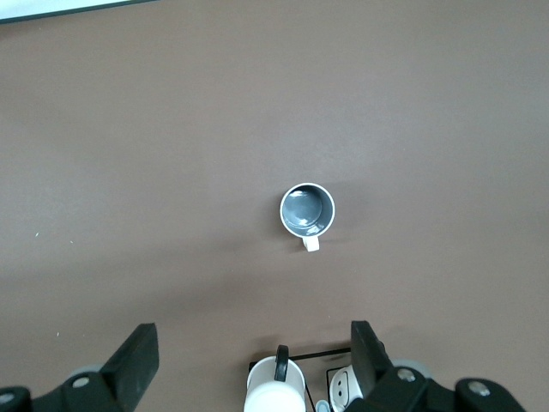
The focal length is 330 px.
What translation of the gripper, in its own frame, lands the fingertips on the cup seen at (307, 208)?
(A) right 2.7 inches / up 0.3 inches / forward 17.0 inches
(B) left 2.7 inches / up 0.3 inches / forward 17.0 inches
A
